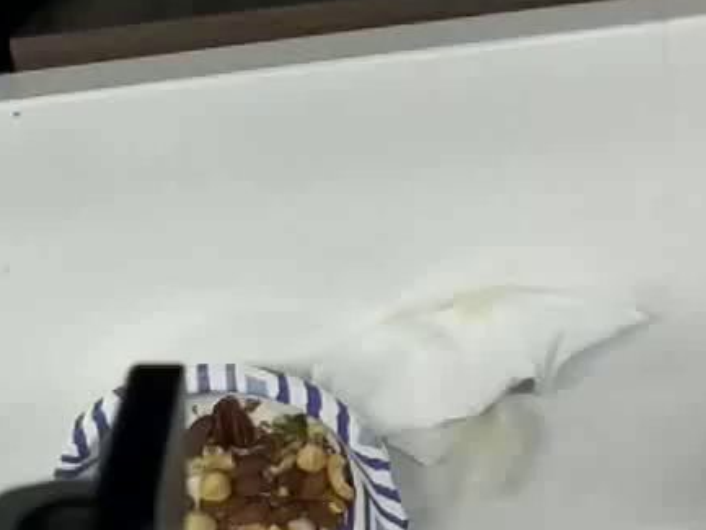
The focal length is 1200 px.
Depth to the spot at <623, 242>, please.
A) 23.2 cm B) 98.2 cm C) 202.2 cm D) 47.7 cm
D
I want to know how far the spot at <589, 74> is from the camera.
A) 163.9 cm B) 106.4 cm C) 69.1 cm D) 44.9 cm
D
What's the range from the camera to the spot at <656, 454>?
A) 26.3 cm B) 51.9 cm C) 13.3 cm D) 6.7 cm
B
I'd like the distance from the camera to the spot at <489, 189>.
A) 46.6 cm B) 99.1 cm
A
What depth does the camera see the spot at <468, 126> at?
A) 22.0 cm B) 94.1 cm C) 45.5 cm
C
what depth is the spot at <395, 132> at
A) 67.1 cm B) 45.5 cm
B
Find the distance between the spot at <584, 178> and the camera.
A) 46.6 cm B) 98.8 cm C) 10.3 cm D) 21.9 cm
A
